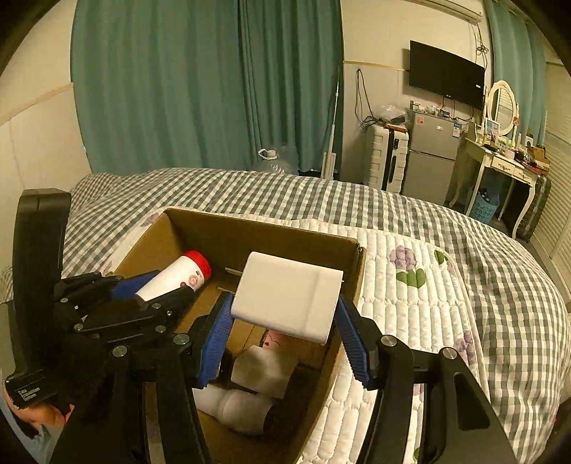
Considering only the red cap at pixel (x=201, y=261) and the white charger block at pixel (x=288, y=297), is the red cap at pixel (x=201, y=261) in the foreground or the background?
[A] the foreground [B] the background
B
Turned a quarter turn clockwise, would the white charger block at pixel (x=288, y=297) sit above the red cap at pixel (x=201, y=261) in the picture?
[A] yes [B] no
B
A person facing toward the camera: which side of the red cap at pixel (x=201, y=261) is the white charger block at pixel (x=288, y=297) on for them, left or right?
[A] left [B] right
A
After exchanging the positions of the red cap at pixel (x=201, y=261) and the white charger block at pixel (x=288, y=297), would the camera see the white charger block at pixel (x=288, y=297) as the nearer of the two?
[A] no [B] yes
A
